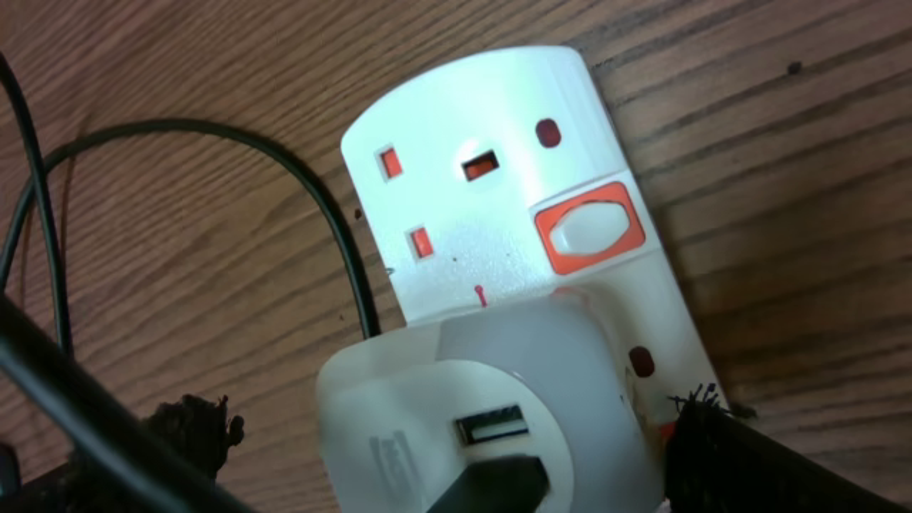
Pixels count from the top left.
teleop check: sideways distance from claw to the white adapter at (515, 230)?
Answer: 15 mm right.
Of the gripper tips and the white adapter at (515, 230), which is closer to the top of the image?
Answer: The white adapter at (515, 230).
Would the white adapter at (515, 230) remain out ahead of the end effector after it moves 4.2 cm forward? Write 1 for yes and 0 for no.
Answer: 0
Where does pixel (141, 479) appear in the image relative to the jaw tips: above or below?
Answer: Below.
